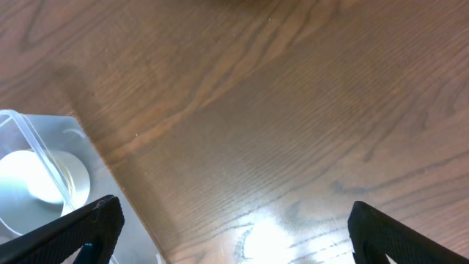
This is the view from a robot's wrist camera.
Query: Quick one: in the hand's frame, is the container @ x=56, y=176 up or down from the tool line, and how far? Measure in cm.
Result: down by 9.7 cm
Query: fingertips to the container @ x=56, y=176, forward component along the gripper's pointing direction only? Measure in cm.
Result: 16.3 cm
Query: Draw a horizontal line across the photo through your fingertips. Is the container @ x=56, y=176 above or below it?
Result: above
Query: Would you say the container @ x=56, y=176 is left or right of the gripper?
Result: left
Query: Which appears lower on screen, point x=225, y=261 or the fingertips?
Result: point x=225, y=261
